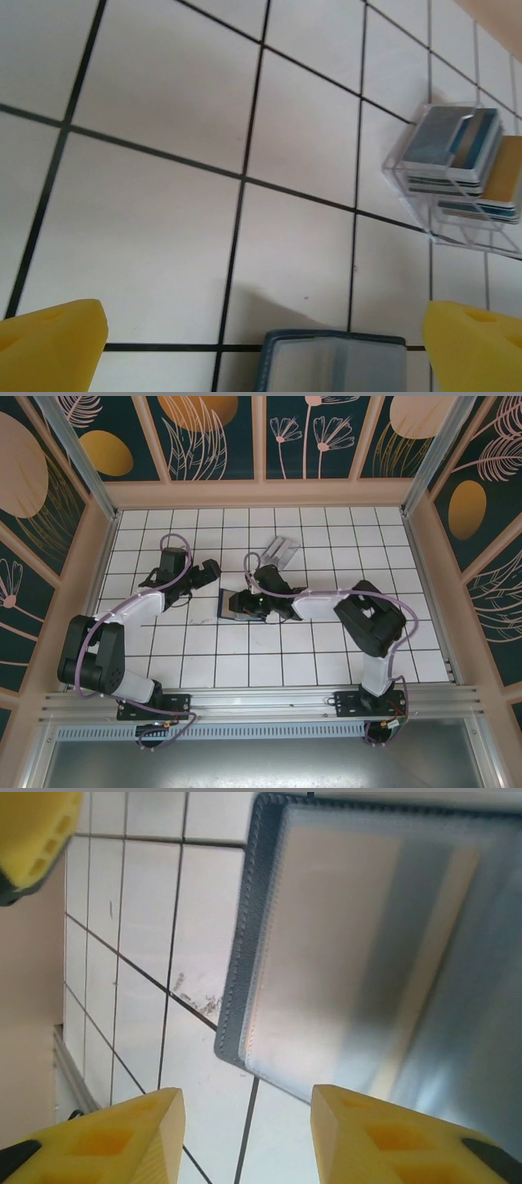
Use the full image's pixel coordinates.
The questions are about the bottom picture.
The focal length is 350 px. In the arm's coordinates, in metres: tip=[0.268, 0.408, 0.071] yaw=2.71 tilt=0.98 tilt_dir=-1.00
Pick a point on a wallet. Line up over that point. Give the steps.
Wallet: at (373, 937)
Spot straight below the gripper: (337, 1077)
Gap right in the image ≈ 0.014 m
Gap up in the image ≈ 0.046 m
Image right, in the arm's axes = (cos(yaw), sin(yaw)) = (cos(2.71), sin(2.71)) = (-0.908, 0.418)
Image up, in the arm's axes = (-sin(yaw), cos(yaw)) = (-0.418, -0.908)
Move = gap right · image right + gap up · image up = 0.014 · (-0.908, 0.418) + 0.046 · (-0.418, -0.908) = (-0.032, -0.036) m
Target = tip + move = (0.268, 0.408) + (-0.032, -0.036) = (0.236, 0.372) m
Length of the move = √((-0.032)² + (-0.036)²) = 0.048 m
Lined up before moving (within 0.02 m)? 0.048 ≥ 0.02, so no
